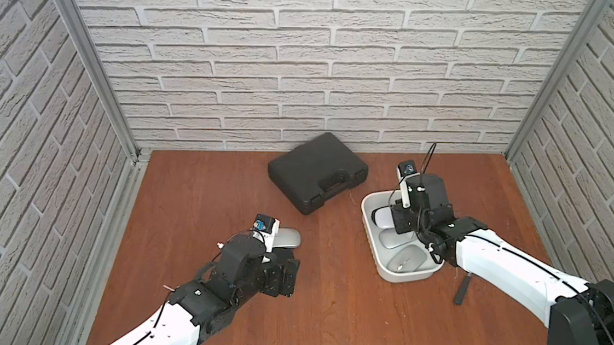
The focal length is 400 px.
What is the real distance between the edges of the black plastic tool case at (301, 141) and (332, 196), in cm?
20.2
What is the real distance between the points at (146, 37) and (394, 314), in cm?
89.7
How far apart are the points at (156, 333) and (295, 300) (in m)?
0.451
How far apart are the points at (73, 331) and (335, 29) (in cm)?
95.0
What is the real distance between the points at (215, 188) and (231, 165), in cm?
9.3
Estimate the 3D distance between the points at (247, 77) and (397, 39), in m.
0.399
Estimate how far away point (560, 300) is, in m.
0.473
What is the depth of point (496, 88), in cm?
109.1
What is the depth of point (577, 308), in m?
0.455
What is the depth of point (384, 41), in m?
0.987
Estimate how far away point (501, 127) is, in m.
1.200
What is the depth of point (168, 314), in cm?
55.6
